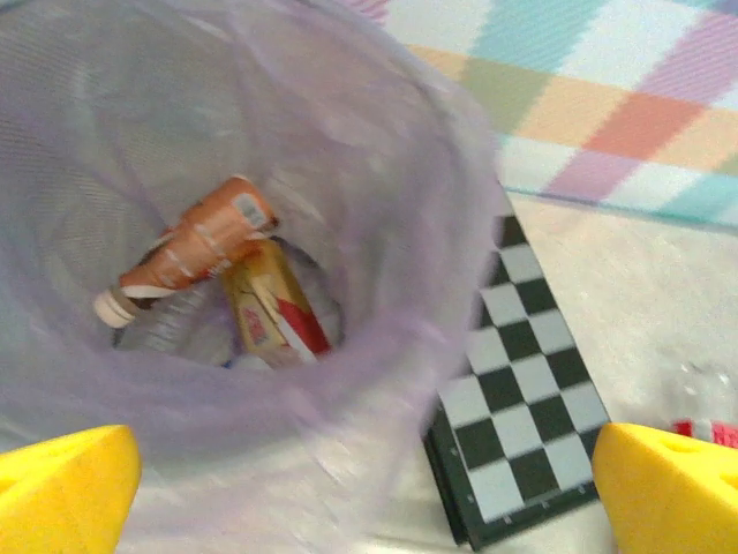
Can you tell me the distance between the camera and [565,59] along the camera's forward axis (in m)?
0.422

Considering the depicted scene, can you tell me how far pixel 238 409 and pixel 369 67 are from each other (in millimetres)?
187

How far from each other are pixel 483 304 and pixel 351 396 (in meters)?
0.328

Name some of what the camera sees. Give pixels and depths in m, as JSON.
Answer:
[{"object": "filmy lilac liner", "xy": [69, 173], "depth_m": 0.289}, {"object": "brown-orange bottle", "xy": [196, 248], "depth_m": 0.361}, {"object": "bin", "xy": [461, 231], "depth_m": 0.199}]

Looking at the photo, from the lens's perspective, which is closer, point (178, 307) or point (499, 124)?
point (178, 307)

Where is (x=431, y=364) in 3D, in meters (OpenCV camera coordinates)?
(0.027, 0.033, 0.174)

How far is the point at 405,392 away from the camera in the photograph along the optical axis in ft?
0.552

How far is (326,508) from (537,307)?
376mm

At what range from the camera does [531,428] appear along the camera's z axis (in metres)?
0.425

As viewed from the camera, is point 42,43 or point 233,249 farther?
point 233,249

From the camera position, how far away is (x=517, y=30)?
399mm

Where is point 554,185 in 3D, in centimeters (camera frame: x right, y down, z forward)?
(25.2, -12.2, 59.2)

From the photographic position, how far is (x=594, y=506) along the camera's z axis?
452 millimetres

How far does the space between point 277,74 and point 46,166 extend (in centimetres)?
15.1

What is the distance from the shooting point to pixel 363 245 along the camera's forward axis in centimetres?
31.5

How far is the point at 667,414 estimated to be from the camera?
502mm

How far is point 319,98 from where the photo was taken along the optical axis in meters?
0.257

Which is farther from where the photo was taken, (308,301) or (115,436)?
(308,301)
